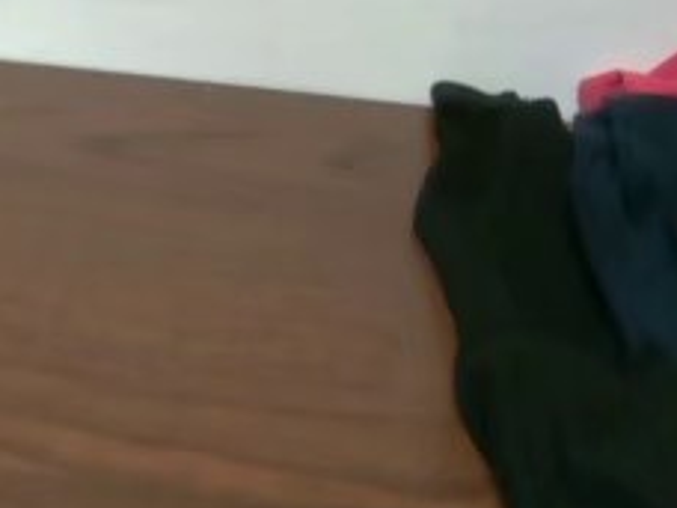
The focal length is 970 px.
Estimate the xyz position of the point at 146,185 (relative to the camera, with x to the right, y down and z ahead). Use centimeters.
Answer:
(-10.0, -3.5, 48.9)

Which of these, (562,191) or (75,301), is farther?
(562,191)

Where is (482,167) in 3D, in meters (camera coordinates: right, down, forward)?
(0.071, -0.044, 0.505)

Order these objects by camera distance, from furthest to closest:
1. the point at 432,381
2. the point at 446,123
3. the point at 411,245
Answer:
1. the point at 446,123
2. the point at 411,245
3. the point at 432,381

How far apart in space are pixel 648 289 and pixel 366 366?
0.118 meters

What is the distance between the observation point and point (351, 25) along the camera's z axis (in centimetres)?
59.1

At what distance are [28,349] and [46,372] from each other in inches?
0.66

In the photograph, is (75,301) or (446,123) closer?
(75,301)

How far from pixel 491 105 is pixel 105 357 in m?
0.286

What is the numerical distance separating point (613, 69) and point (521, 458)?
34.2 cm

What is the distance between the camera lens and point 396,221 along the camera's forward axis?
1.610 ft

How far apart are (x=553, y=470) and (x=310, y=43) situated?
352mm

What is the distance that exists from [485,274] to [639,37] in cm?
24.4

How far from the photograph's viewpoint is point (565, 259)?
439 millimetres

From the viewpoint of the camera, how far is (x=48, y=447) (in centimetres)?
32.8

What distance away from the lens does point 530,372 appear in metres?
0.353

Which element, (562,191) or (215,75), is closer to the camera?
(562,191)

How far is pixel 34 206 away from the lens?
459 mm

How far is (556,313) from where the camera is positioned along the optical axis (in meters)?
0.404

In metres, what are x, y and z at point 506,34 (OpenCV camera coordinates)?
(0.098, -0.132, 0.592)

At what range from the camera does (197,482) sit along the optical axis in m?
0.326

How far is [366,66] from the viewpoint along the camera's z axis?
60.5cm

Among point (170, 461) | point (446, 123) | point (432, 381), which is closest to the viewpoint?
point (170, 461)
